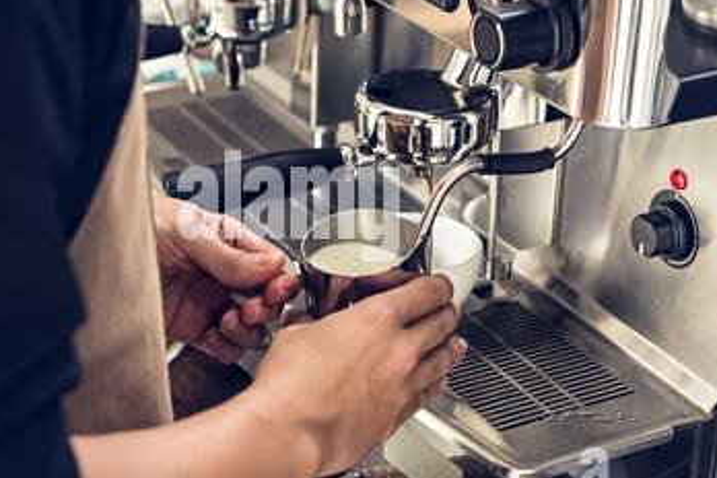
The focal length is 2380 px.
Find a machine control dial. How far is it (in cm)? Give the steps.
Position in the image: (530, 31)
Edge pixels: (472, 44), (582, 19)
Span in the image = √((582 − 472)² + (44 − 19)²) = 113 px
Actual span ≈ 7.8 cm
Depth = focal length × actual span / span in the image = 2380 × 7.8 / 113 = 164.3 cm
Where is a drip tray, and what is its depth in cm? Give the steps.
Position in the image: (547, 392)
Edge pixels: (450, 378), (703, 417)
Span in the image = √((703 − 450)² + (417 − 378)²) = 256 px
Actual span ≈ 20.9 cm
Depth = focal length × actual span / span in the image = 2380 × 20.9 / 256 = 194.3 cm
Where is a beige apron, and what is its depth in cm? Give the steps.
Position in the image: (120, 297)
Edge pixels: (116, 429), (137, 87)
Span in the image = √((137 − 116)² + (429 − 87)²) = 343 px
Actual span ≈ 21.9 cm
Depth = focal length × actual span / span in the image = 2380 × 21.9 / 343 = 152.0 cm
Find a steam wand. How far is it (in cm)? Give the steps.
Position in the image: (485, 169)
Edge pixels: (404, 260), (582, 122)
Span in the image = √((582 − 404)² + (260 − 122)²) = 225 px
Actual span ≈ 17.3 cm
Depth = focal length × actual span / span in the image = 2380 × 17.3 / 225 = 183.0 cm
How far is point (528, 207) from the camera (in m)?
2.109
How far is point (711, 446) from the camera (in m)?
1.926
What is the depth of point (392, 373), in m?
1.615
